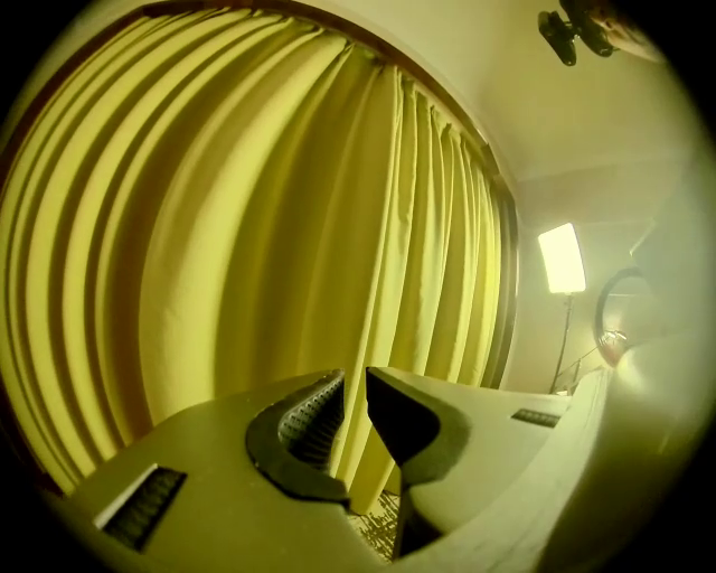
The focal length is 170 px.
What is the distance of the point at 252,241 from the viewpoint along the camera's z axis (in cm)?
32.7

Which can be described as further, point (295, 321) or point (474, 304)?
point (474, 304)

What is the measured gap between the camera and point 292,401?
0.07m

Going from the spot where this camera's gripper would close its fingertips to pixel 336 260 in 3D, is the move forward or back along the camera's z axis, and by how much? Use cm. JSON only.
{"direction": "forward", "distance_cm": 27.6}

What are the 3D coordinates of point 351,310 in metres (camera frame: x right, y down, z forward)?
(-0.011, 0.060, 0.383)

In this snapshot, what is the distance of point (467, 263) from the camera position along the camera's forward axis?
77.5 cm

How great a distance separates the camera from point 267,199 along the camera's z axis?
337 millimetres

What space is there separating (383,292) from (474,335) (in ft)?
2.68

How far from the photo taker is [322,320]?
37.6cm

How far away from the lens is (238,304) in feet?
1.04

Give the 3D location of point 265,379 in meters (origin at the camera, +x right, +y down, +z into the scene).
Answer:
(-0.219, 0.231, 0.347)

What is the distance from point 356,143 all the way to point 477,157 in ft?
3.73

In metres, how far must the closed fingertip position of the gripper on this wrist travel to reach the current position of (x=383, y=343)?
0.38

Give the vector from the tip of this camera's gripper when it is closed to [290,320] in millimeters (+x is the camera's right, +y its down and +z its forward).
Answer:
(-161, 30, 260)

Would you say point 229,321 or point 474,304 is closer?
point 229,321

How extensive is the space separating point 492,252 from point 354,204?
1051mm

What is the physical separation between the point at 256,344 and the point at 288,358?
0.08 m

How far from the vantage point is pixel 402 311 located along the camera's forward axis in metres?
0.57

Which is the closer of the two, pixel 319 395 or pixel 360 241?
pixel 319 395

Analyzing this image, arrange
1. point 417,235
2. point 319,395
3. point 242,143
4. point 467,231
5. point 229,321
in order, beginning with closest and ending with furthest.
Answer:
1. point 319,395
2. point 242,143
3. point 229,321
4. point 417,235
5. point 467,231

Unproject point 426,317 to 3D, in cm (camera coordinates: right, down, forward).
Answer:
(25.9, 12.1, 59.0)

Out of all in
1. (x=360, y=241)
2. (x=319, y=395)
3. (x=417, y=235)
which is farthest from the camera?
(x=417, y=235)

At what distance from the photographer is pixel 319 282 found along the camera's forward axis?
379 millimetres

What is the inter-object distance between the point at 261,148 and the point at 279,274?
282mm

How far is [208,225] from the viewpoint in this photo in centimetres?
21.6

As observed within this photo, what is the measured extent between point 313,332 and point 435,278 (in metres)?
0.49

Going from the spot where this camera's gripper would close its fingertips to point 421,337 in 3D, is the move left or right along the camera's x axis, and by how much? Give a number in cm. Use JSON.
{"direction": "right", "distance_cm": 22.7}
